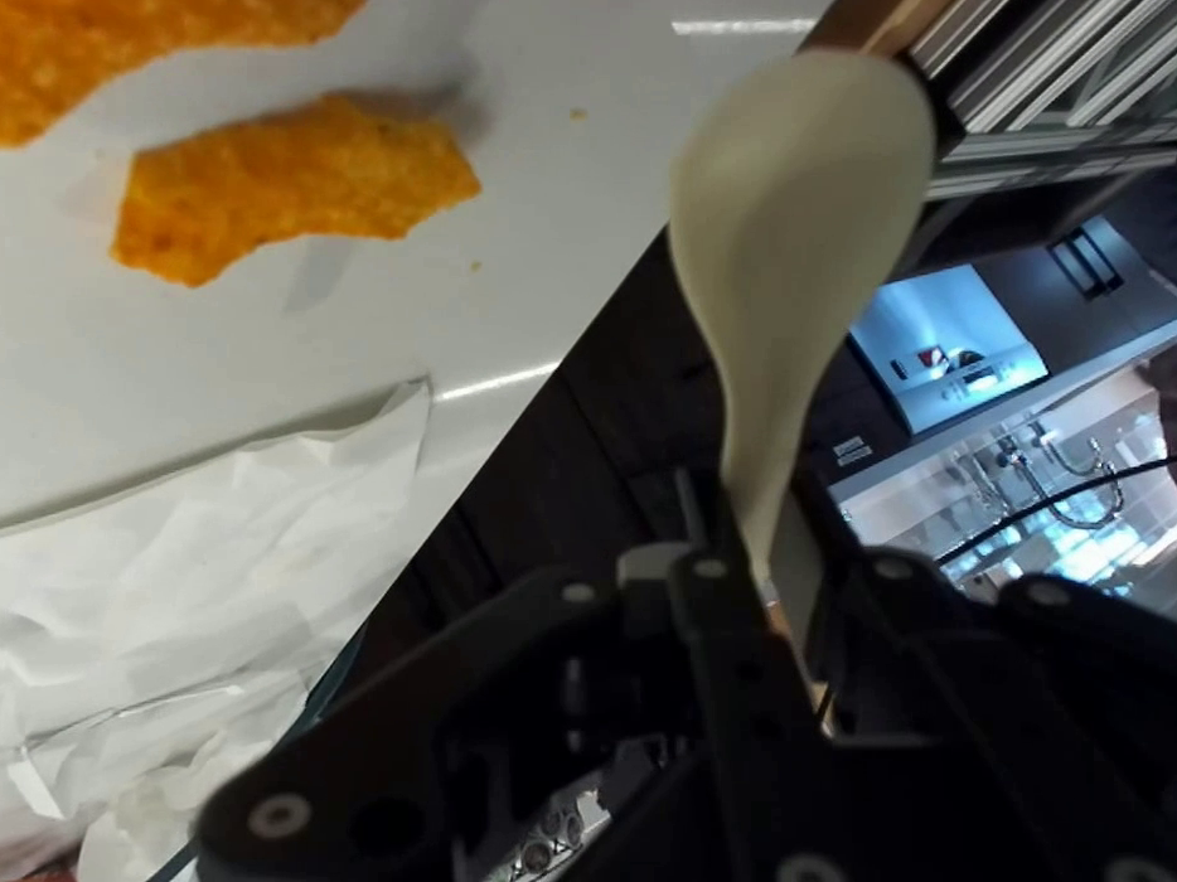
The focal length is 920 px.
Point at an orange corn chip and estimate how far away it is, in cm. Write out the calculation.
Pixel: (325, 168)
Edges: (117, 225), (455, 144)
Apparent span = sqrt((455 - 117)**2 + (225 - 144)**2) = 348 px
Real span ~ 5.2 cm
Depth = focal length * real span / apparent span = 920 * 5.2 / 348 = 13.7 cm
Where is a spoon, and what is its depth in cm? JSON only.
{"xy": [802, 168], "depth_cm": 13.5}
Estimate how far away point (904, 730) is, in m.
0.10
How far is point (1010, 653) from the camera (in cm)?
10.1
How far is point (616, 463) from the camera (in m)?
1.53
